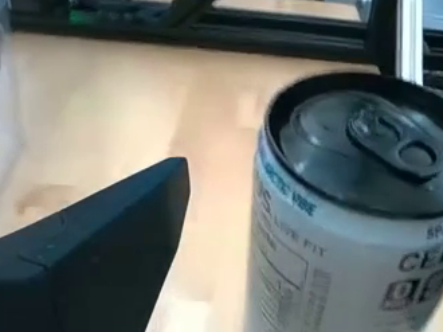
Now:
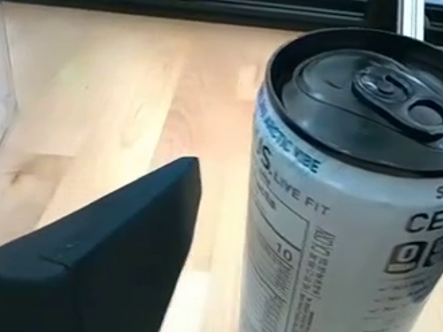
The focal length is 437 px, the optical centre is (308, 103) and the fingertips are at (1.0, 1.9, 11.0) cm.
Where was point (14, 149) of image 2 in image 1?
[20, 181]
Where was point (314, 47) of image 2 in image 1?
[310, 90]
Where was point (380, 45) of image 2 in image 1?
[373, 86]
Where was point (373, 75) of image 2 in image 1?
[366, 118]
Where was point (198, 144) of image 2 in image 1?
[199, 175]
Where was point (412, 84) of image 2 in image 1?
[404, 125]
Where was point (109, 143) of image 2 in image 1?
[114, 173]
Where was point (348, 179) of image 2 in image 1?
[342, 223]
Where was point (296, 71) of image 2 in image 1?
[293, 115]
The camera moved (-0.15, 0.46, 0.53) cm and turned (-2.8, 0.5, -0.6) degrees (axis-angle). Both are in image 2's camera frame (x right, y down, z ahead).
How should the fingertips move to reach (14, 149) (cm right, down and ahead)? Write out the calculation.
In image 1: (20, 181)
Lens distortion: small
Corrected for the turn = (20, 181) rotated by (2.8, -0.5, 0.6) degrees = (16, 156)
Shift in y = 156 - 149 = 7 px, too small to triangulate
Depth by eye ≈ 27.9 cm
Right of the camera ≈ -19.0 cm
Down from the camera ≈ 3.0 cm
Offset = (right, down, depth) - fingertips = (-19.0, 3.0, 27.9) - (1.0, 1.9, 11.0) = (-20.0, 1.1, 16.9) cm
Would the fingertips close on that exact spot? no
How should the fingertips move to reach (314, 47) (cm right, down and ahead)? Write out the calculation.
In image 1: (310, 90)
Lens distortion: small
Corrected for the turn = (310, 90) rotated by (2.8, -0.5, 0.6) degrees = (306, 69)
Shift in y = 69 - 47 = 22 px
Pixels from centre = 69 - 103 = -34 px
Depth = (focal length * move down - pixels from centre * move ahead) / shift = (437 * 0.46 - (-34) * 0.53) / 22 = (201.02 - (-18.02)) / 22 = 219.04 / 22 = 10.0 cm
Right of the camera = (x - centre x) * depth / focal length = (314 - 308) * 10.0 / 437 = 0.1 cm
Down from the camera = (y - centre y) * depth / focal length = (47 - 103) * 10.0 / 437 = -1.3 cm
Offset = (right, down, depth) - fingertips = (0.1, -1.3, 10.0) - (1.0, 1.9, 11.0) = (-0.9, -3.2, -1.0) cm
Would the fingertips close on that exact spot? no
